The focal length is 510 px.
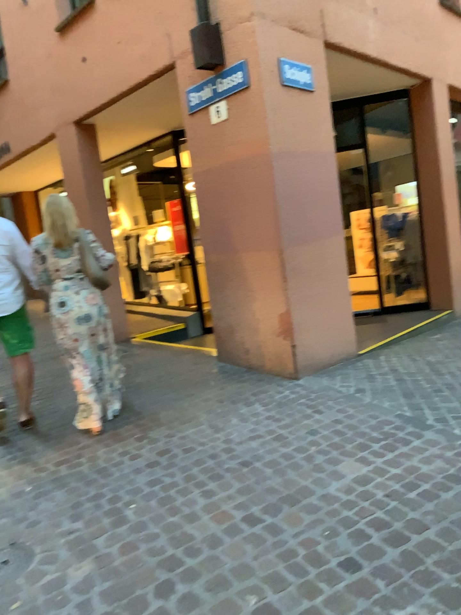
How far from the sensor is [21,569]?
2.11 m

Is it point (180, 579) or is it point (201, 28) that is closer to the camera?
point (180, 579)

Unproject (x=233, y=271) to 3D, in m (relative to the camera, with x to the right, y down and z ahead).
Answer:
(0.03, -0.25, 4.42)

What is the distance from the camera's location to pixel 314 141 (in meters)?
4.52

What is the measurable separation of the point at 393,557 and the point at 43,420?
272cm

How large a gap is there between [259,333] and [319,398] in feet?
2.76

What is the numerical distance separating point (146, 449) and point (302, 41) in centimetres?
369

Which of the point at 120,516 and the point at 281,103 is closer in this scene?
the point at 120,516

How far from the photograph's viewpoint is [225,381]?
4.26 metres

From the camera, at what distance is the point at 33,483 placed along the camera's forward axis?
2.87 meters

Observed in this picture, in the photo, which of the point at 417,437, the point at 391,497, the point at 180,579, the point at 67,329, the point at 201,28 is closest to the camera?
the point at 180,579

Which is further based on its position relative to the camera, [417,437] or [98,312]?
[98,312]

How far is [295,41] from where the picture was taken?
4480 mm

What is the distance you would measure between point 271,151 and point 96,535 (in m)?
3.07

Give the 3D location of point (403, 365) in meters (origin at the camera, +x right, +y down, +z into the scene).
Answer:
(1.47, 0.54, 4.32)

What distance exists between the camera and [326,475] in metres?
2.57

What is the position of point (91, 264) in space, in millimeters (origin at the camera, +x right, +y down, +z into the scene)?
(-972, -257, 3607)

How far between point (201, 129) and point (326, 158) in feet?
3.76

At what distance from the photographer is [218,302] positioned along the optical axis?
4.60 meters

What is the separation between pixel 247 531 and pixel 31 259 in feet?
7.81

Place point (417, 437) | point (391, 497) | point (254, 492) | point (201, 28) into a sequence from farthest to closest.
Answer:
point (201, 28) > point (417, 437) > point (254, 492) > point (391, 497)

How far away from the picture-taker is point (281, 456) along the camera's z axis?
112 inches

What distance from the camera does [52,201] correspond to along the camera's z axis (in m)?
3.53
